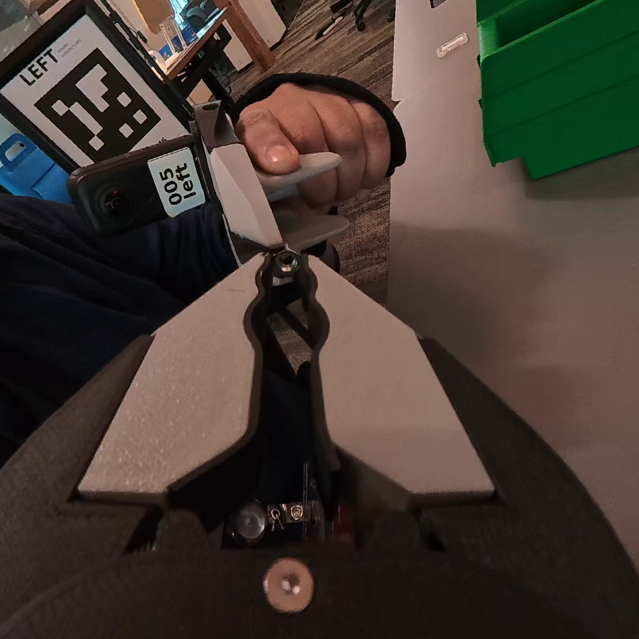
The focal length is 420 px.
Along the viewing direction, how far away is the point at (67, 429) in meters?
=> Roughly 0.071 meters
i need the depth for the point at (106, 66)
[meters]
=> Roughly 0.686 meters
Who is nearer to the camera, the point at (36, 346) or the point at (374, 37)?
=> The point at (36, 346)
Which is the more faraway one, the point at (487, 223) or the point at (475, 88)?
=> The point at (475, 88)
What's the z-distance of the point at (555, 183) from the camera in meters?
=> Roughly 0.294 meters
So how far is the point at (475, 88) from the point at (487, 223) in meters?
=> Roughly 0.212 meters
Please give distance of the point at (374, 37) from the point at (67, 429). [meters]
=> Roughly 3.974 meters
